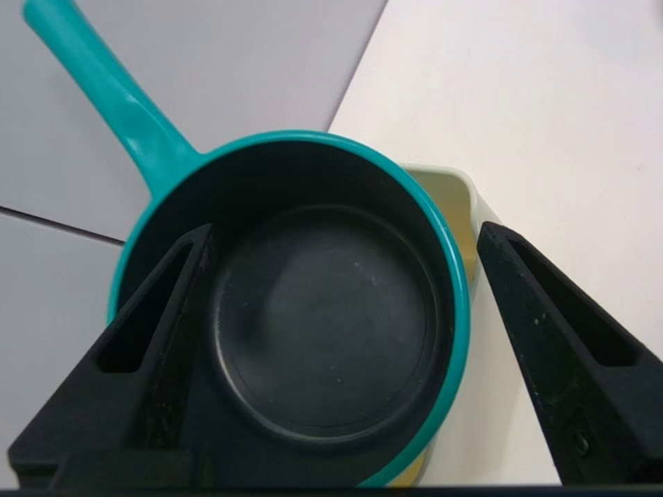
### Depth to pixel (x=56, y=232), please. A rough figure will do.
24 centimeters

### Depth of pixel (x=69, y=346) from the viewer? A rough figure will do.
27 centimeters

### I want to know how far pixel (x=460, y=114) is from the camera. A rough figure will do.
30 centimeters

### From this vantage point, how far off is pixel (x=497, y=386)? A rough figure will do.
24 centimeters

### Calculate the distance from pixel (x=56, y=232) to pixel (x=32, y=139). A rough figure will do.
5 centimeters

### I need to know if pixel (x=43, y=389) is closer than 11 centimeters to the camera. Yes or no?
no

